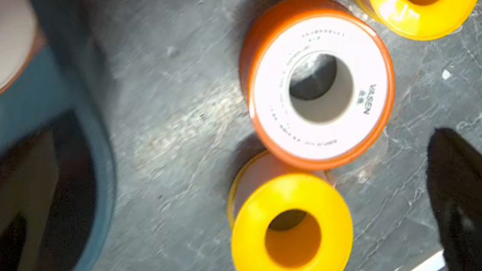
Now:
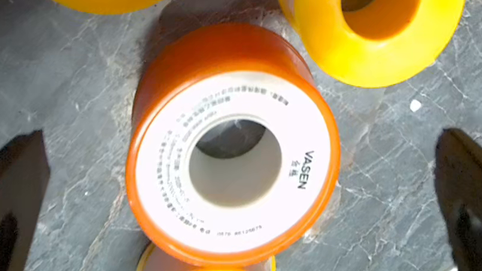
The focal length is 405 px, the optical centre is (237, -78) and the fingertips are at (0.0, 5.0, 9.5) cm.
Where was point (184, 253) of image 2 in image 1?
[282, 154]
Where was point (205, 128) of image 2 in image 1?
[302, 57]
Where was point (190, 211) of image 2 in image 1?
[287, 122]
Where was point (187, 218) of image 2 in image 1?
[285, 126]
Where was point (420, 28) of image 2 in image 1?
[450, 0]
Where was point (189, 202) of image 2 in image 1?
[287, 114]
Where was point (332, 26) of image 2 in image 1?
out of view
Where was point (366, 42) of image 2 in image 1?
[413, 6]
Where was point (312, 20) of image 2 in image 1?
out of view
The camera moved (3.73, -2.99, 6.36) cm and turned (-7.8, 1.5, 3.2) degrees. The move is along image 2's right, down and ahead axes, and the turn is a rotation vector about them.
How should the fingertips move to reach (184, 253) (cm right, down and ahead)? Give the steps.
Match in image 1: (282, 154)
Lens distortion: small
With the camera's turn undone = (282, 154) rotated by (7.8, -1.5, -3.2) degrees = (279, 83)
Shift in y = 83 - 253 = -170 px
Pixels from centre = 83 - (-78) = 161 px
Depth = (focal length * move down - pixels from centre * move ahead) / shift = (405 * (-2.99) - 161 * 6.36) / (-170) = (-1210.95 - 1023.96) / (-170) = -2234.91 / (-170) = 13.1 cm
Right of the camera: about -1.7 cm
Down from the camera: about 10.1 cm
From the fingertips = (right, down, depth) - fingertips = (-1.7, 10.1, 13.1) - (0.0, 5.0, 9.5) = (-1.7, 5.1, 3.6) cm
Is that point where the fingertips would close? no
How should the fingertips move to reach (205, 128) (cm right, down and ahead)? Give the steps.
Match in image 1: (302, 57)
Lens distortion: small
With the camera's turn undone = (302, 57) rotated by (7.8, -1.5, -3.2) degrees = (295, -6)
Shift in y = -6 - 128 = -134 px
Pixels from centre = -6 - (-78) = 72 px
Depth = (focal length * move down - pixels from centre * move ahead) / shift = (405 * (-2.99) - 72 * 6.36) / (-134) = (-1210.95 - 457.92) / (-134) = -1668.87 / (-134) = 12.5 cm
Right of the camera: about -1.0 cm
Down from the camera: about 6.0 cm
From the fingertips = (right, down, depth) - fingertips = (-1.0, 6.0, 12.5) - (0.0, 5.0, 9.5) = (-1.0, 1.0, 3.0) cm
Is that point where the fingertips would close? no
